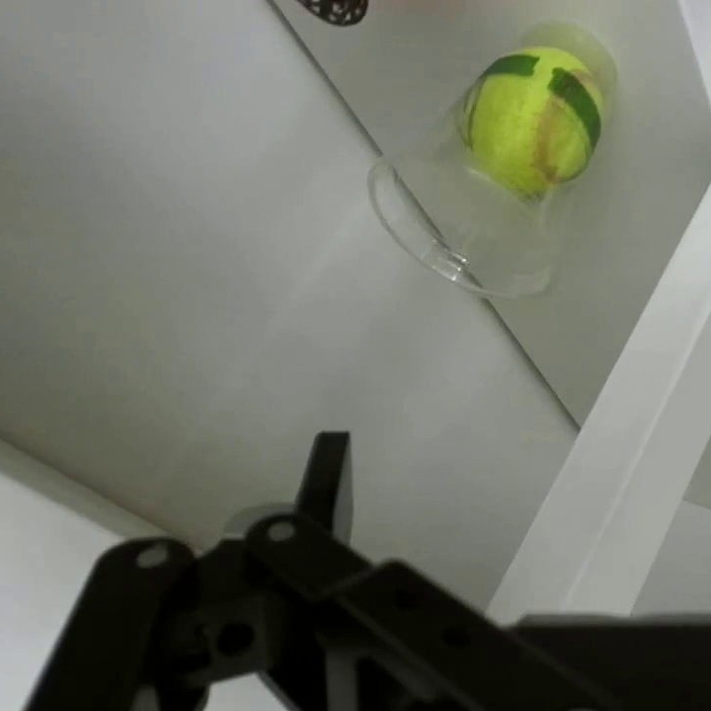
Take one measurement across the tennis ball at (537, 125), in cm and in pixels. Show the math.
True span ≈ 5.9 cm
Endpoints: (498, 59), (569, 179)
Span in pixels = √((569 − 498)² + (179 − 59)²) = 139 px
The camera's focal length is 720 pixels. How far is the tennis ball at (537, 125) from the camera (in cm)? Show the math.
Depth = focal length × true span / span in pixels = 720 × 5.9 / 139 = 30.6 cm
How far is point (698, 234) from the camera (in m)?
0.292
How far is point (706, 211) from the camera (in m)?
0.297
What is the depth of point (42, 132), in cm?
35.9
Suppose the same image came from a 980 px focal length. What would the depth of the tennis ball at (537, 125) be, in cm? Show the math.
Depth = focal length × true span / span in pixels = 980 × 5.9 / 139 = 41.6 cm
